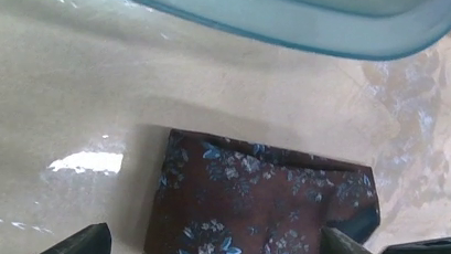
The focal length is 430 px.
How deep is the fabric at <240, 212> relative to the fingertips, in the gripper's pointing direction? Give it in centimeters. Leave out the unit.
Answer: 2.5
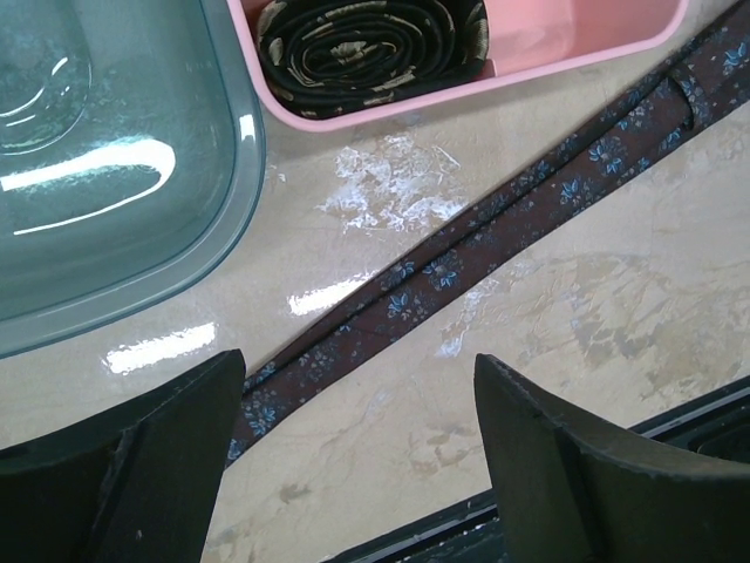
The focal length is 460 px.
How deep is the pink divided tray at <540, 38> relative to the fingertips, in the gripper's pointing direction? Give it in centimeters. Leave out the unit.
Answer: 25.0
